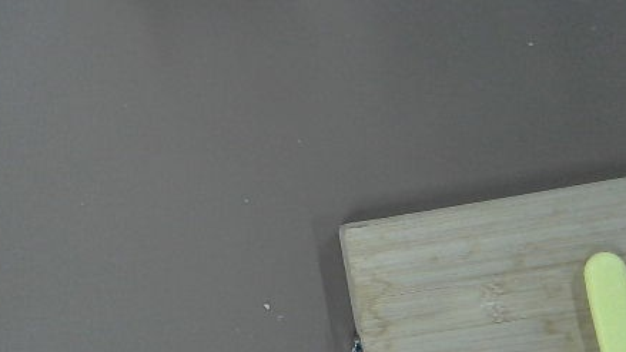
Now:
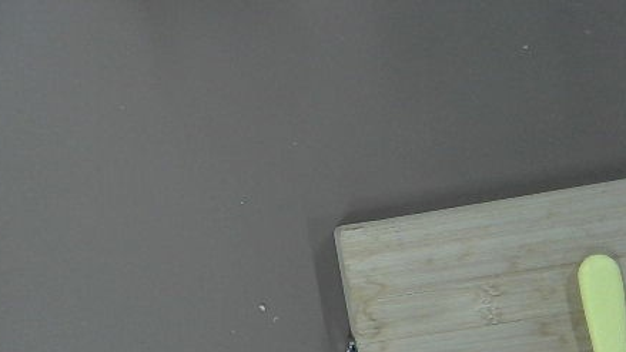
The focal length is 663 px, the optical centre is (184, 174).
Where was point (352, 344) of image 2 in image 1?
[357, 342]
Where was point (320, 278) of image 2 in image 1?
[324, 276]
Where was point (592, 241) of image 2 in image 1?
[597, 239]
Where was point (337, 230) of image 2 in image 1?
[341, 228]
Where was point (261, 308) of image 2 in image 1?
[266, 307]
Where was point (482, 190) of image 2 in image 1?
[487, 188]
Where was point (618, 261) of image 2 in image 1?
[623, 258]
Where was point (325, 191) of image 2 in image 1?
[330, 189]
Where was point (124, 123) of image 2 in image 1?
[128, 121]
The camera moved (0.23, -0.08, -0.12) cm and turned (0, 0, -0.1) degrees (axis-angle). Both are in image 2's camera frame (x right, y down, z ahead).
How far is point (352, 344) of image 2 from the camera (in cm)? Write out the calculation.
Same point in image 1: (357, 342)
Lens distortion: small
With the camera's turn undone = (357, 342) rotated by (0, 0, 0.1) degrees = (357, 342)
Parallax in x = 357 − 352 = 5 px, too small to triangulate
Estimated depth ≈ 36.4 cm
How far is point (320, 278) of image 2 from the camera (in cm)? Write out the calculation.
Same point in image 1: (324, 276)
Lens distortion: small
With the camera's turn undone = (324, 276) rotated by (0, 0, 0.1) degrees = (324, 276)
Parallax in x = 324 − 320 = 4 px, too small to triangulate
Estimated depth ≈ 37.0 cm
